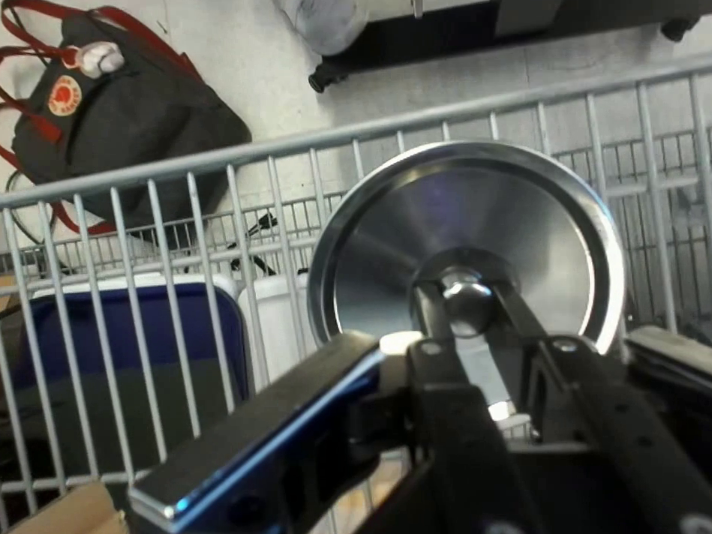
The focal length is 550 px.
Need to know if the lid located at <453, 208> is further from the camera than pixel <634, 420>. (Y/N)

Y

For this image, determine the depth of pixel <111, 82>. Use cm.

89.5

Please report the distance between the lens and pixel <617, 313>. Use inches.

7.6

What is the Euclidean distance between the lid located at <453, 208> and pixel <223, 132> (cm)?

80.8

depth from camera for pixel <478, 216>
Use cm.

20.2

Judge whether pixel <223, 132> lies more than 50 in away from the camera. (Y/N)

N

